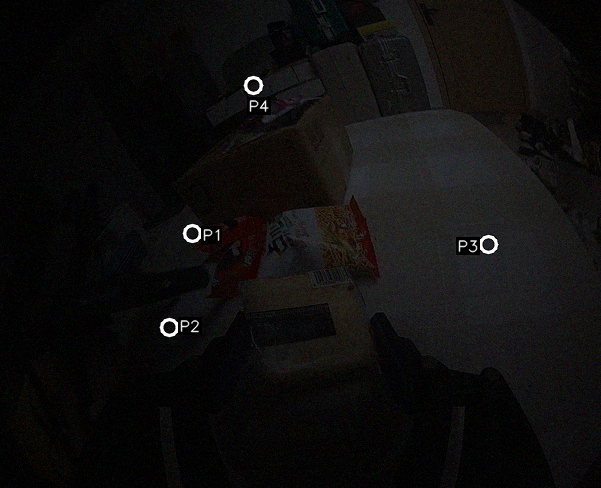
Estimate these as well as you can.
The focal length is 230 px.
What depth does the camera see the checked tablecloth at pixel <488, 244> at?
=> 0.132 metres
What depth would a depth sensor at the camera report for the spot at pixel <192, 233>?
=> 0.362 metres
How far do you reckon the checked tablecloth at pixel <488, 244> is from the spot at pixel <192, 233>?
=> 0.409 metres
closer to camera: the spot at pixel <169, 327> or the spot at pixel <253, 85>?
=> the spot at pixel <169, 327>
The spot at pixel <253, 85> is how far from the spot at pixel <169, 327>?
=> 1.592 metres
